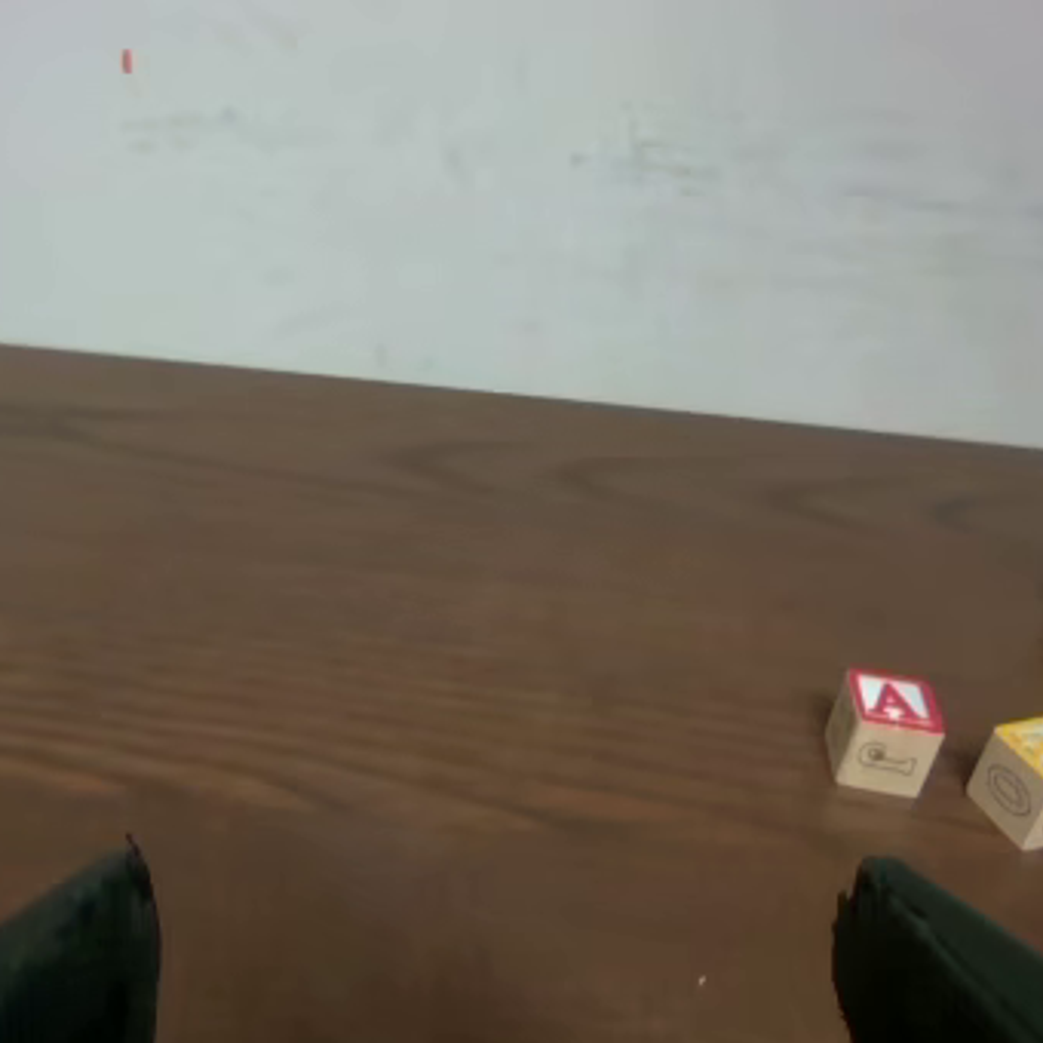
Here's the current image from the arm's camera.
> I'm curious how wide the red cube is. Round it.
My estimate is 0.04 metres.
